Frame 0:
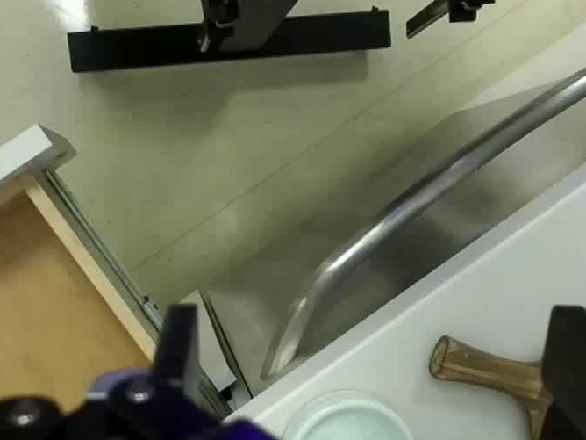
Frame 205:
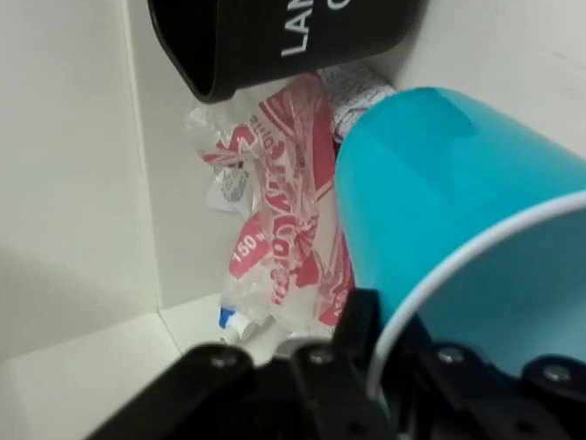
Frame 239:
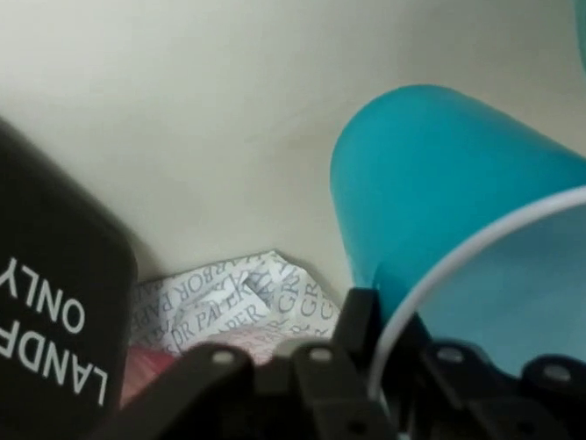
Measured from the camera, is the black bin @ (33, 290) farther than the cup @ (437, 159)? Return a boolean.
True
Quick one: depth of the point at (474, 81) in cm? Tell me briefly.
Close to 31.0 cm.
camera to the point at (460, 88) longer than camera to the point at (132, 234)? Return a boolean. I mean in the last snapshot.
False
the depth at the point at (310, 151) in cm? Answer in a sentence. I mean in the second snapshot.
I'd estimate 51.7 cm.
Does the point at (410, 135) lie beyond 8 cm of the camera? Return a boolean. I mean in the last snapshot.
True
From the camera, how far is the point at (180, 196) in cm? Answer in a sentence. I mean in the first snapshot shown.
I'd estimate 117.3 cm.
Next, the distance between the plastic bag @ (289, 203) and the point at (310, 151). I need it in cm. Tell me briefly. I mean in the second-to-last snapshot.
Around 4.7 cm, point to point.
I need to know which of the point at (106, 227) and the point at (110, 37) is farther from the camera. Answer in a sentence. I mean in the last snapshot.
The farther one is the point at (106, 227).
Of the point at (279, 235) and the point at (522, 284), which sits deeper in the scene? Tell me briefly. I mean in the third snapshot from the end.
Probably the point at (279, 235).
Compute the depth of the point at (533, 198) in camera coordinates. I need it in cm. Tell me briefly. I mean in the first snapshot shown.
Estimated at 54.4 cm.
